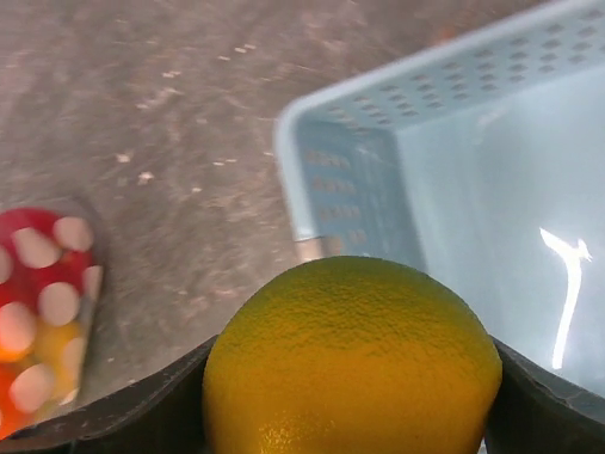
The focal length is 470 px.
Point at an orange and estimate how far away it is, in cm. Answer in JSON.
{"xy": [352, 382], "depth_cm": 9.8}
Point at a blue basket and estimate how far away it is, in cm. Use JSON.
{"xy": [545, 160], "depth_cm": 26.7}
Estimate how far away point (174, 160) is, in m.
0.341
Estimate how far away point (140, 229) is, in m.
0.359
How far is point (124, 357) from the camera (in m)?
0.381
